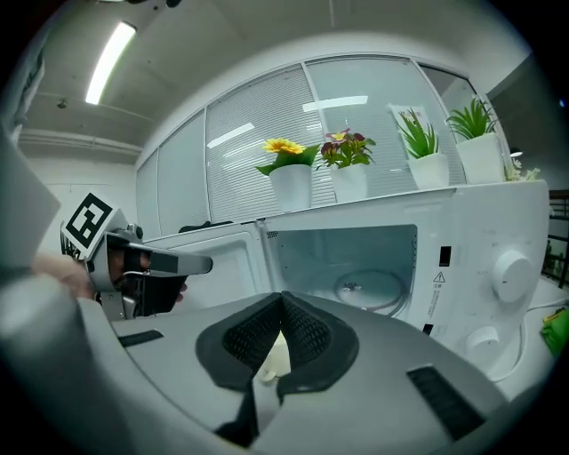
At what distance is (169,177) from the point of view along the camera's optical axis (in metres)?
1.35

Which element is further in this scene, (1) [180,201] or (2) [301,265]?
(1) [180,201]

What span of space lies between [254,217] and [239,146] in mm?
629

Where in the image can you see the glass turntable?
(368, 289)

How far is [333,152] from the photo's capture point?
0.772 feet

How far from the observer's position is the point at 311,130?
83.1 cm

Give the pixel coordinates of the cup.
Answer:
(274, 361)

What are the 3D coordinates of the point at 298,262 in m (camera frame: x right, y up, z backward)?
(0.047, -0.117, -0.416)

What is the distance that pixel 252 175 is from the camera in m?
1.00

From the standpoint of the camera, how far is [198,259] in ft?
0.47

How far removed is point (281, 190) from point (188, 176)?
1458mm

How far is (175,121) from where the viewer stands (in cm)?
124.9

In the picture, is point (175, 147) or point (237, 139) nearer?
point (237, 139)

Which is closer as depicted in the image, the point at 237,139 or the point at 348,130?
the point at 348,130

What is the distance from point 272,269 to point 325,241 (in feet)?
0.81

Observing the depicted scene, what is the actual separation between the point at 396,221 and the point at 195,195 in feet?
4.99

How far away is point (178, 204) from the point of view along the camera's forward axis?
1.31m

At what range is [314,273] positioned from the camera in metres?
0.42

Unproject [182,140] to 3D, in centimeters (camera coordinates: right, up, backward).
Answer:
(-122.0, 103.1, -123.7)
